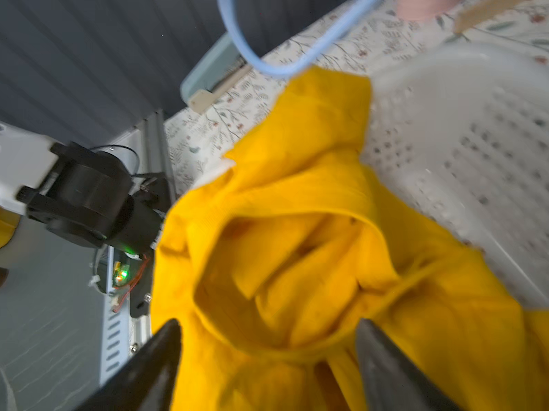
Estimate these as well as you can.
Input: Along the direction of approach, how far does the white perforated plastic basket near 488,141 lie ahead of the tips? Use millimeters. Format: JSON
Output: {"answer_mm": 119}
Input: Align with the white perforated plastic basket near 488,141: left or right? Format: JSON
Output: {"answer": "right"}
